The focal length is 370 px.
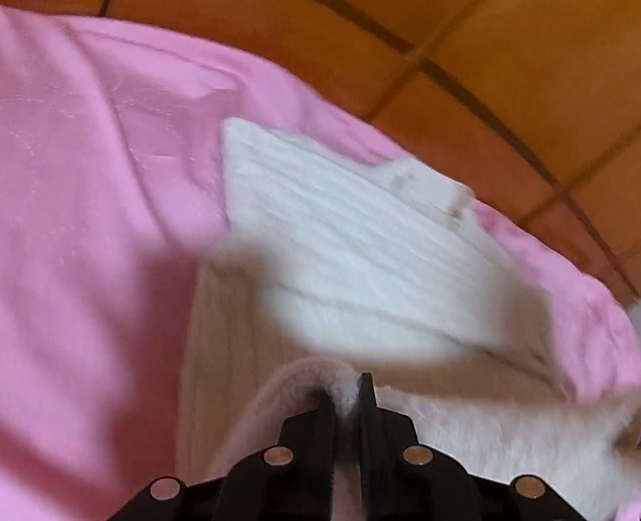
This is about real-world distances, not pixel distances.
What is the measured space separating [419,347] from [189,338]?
0.169 metres

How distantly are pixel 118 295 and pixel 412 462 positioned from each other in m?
0.171

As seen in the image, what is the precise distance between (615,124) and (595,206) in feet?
0.669

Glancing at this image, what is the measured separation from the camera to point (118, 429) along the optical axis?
136 mm

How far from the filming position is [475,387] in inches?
10.94

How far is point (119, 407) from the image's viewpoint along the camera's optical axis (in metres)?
0.143

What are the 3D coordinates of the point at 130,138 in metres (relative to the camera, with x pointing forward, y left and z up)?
(0.237, 0.144, 0.095)

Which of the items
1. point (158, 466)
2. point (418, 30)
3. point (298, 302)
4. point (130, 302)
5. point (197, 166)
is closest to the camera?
point (158, 466)

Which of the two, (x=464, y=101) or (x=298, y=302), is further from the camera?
(x=464, y=101)

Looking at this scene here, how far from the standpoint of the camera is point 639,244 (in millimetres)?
661

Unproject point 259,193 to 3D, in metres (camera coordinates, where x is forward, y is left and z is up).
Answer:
(0.247, 0.042, 0.047)

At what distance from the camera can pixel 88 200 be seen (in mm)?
194

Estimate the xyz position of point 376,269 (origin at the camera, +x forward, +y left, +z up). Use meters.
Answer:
(0.270, -0.042, -0.007)

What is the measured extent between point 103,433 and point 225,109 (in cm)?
29.2

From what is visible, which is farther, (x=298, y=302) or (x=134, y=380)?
(x=298, y=302)

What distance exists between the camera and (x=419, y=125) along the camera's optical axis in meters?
0.483

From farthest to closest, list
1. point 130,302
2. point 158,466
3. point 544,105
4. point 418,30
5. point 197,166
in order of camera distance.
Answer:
point 544,105 → point 418,30 → point 197,166 → point 130,302 → point 158,466

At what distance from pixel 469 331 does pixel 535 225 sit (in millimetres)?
469

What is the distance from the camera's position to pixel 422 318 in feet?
0.901

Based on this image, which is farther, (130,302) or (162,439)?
(130,302)

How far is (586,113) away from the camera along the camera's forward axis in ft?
1.417

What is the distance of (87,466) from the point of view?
0.383 feet

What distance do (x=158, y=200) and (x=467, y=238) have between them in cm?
33.1
